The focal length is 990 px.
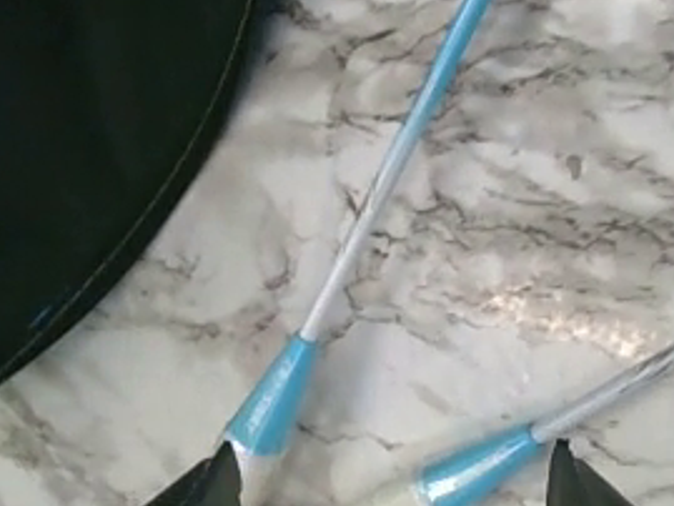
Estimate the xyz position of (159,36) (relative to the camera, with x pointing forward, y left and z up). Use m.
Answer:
(0.386, 0.066, 0.080)

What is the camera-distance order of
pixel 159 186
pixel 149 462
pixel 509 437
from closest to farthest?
pixel 509 437 → pixel 159 186 → pixel 149 462

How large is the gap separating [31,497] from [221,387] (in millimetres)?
187

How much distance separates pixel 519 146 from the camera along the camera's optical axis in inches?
12.19

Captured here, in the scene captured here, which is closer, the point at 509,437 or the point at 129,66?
the point at 509,437

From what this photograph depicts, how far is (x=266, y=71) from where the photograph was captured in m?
0.379

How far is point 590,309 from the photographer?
0.984 ft

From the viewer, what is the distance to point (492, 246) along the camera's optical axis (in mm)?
321

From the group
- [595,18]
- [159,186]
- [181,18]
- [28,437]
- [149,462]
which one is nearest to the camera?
[595,18]

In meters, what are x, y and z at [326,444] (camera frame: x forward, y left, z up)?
(0.387, 0.004, -0.076)

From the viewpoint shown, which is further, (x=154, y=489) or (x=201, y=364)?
(x=154, y=489)

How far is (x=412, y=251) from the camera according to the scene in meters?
0.345

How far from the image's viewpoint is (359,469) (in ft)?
1.236

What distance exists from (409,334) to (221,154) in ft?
0.367

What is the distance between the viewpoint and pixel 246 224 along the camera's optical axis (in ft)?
1.309

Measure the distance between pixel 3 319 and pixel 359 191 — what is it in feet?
0.605

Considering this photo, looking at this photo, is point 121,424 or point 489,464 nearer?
point 489,464

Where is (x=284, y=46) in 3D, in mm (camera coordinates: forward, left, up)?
(371, 18, 75)

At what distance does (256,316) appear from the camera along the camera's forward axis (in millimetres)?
404

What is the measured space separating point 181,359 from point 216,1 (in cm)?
15.7

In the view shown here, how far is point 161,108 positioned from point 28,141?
0.216 ft

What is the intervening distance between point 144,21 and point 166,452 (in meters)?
0.193

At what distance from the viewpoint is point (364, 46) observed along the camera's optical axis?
346 millimetres
